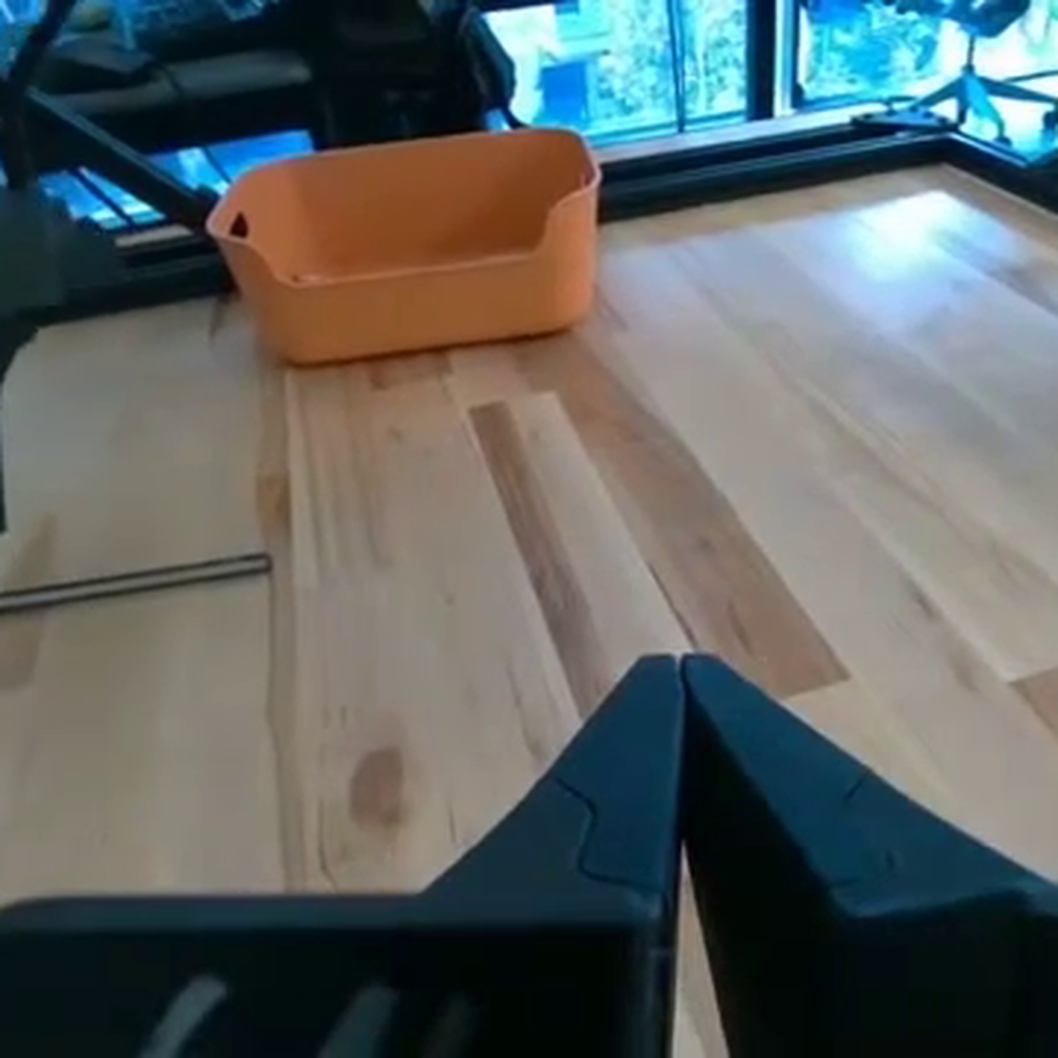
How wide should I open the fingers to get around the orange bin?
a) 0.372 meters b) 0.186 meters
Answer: b) 0.186 meters
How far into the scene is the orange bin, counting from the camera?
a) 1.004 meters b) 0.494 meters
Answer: b) 0.494 meters
